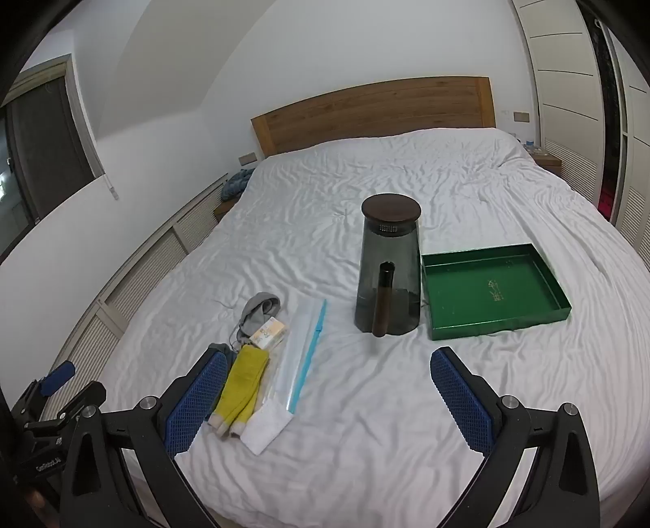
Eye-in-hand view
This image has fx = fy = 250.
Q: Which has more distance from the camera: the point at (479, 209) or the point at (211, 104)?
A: The point at (211, 104), by depth.
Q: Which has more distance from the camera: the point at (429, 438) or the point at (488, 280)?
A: The point at (488, 280), by depth.
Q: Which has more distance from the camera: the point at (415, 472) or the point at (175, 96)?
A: The point at (175, 96), by depth.
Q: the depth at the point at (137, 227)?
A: I'd estimate 1140 mm.
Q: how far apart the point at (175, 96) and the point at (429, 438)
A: Just about 2212 mm.
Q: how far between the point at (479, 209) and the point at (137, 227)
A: Approximately 1665 mm.
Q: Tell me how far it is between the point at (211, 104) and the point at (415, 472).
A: Around 2380 mm, point to point.
